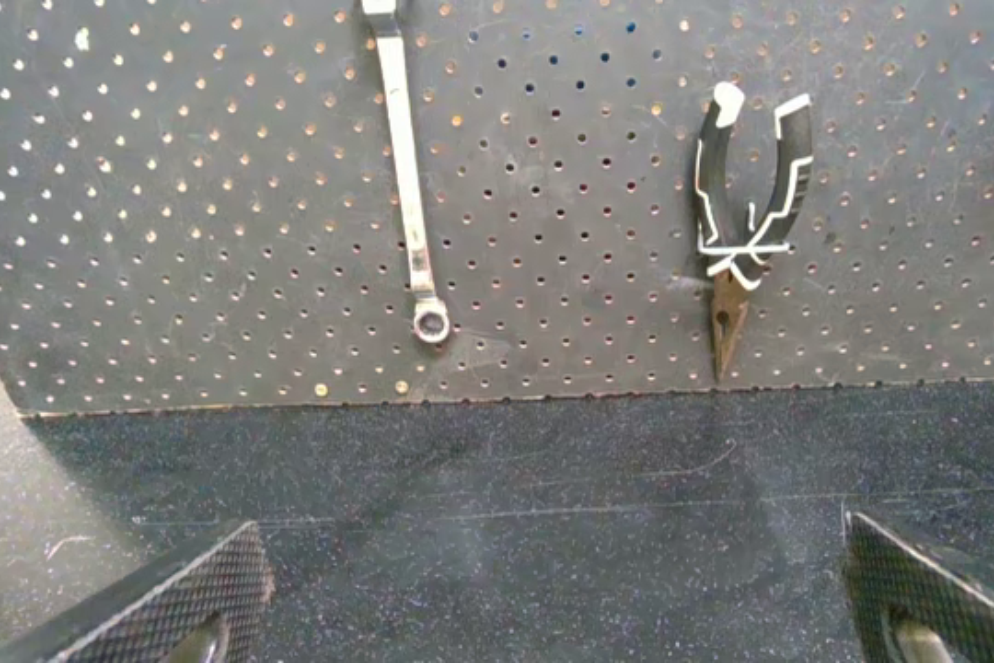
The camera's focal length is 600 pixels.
1. Does aligning the hand with the pliers involve moving right? Answer yes or no.
yes
2. Does aligning the hand with the pegboard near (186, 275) involve moving right? Answer yes or no.
no
3. Does aligning the hand with the wrench involve moving right? Answer yes or no.
no
